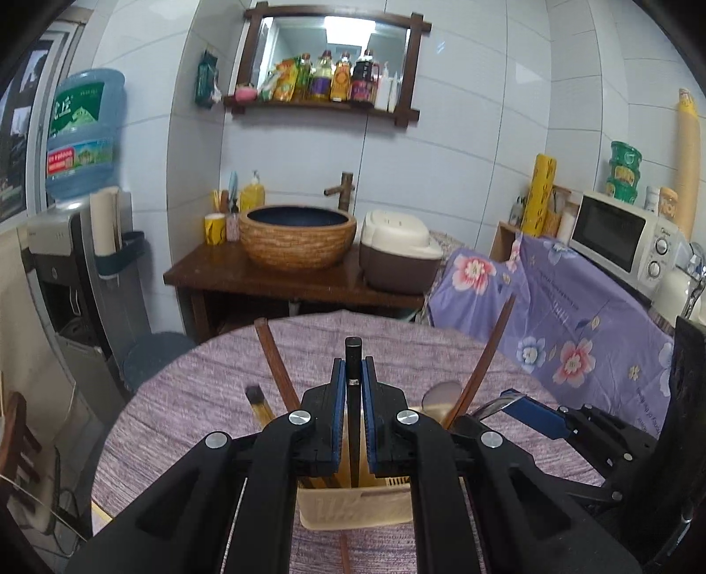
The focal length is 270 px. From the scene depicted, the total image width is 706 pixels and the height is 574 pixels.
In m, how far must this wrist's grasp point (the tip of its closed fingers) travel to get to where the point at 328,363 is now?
0.34

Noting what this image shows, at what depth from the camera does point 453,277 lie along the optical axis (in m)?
0.75

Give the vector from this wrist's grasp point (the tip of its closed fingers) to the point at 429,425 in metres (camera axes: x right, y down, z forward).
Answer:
(0.023, 0.004, -0.057)

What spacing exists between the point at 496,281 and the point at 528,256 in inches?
13.28

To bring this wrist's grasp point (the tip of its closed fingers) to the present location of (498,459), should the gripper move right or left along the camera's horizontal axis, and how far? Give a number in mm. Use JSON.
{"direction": "right", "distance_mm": 38}

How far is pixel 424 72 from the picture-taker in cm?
79.6

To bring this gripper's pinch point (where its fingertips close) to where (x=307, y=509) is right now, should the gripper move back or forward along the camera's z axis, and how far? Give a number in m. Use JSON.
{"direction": "forward", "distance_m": 0.036}

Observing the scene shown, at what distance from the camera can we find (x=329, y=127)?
2.983ft

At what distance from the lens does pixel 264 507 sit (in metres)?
0.04

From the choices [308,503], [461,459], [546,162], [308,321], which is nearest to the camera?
[461,459]

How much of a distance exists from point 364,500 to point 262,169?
1113mm

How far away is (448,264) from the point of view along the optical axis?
78.2 cm

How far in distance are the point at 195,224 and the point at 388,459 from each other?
1014 mm

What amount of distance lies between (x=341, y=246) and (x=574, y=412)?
2.361 ft

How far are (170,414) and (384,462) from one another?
38.3cm

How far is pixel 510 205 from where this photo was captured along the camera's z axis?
1.09m

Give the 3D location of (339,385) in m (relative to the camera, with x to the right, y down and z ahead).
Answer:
(-0.005, 0.033, 0.097)

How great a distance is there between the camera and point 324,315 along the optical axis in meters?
0.59

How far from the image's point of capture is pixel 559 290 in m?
0.73

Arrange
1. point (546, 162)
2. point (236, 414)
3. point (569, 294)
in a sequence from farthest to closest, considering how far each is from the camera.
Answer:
1. point (546, 162)
2. point (569, 294)
3. point (236, 414)

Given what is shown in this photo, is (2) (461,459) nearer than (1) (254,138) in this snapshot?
Yes

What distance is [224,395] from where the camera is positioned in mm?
358

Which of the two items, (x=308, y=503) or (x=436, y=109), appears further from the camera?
(x=436, y=109)

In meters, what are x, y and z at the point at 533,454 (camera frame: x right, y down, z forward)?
(0.282, 0.247, 0.303)

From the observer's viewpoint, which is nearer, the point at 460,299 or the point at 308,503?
the point at 308,503

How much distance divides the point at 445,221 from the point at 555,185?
1.771 ft

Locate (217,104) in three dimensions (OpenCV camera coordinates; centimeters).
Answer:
(-52.2, -73.3, 74.5)
